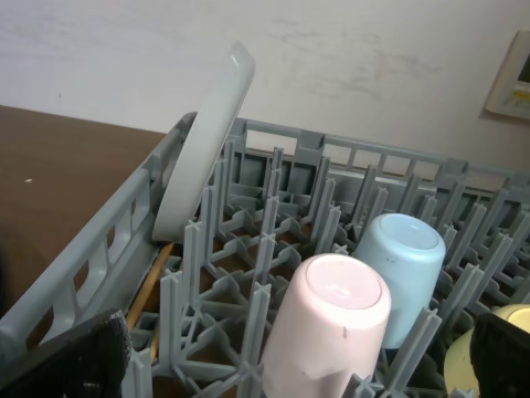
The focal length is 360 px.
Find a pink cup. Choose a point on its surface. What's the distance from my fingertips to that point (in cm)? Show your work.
Where the fingertips would meet: pixel (297, 329), depth: about 9.5 cm
Pink cup: pixel (325, 341), depth: about 18.6 cm
Ahead = object depth - fingertip depth = 18.6 - 9.5 = 9.1 cm
Right of the fingertips: about 1.4 cm
Down from the fingertips: about 4.0 cm
Total distance = sqrt(ahead^2 + right^2 + down^2) = sqrt(9.1^2 + 1.4^2 + 4.0^2) = 10.0 cm
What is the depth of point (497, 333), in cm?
8.3
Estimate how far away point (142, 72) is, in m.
0.56
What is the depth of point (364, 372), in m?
0.20
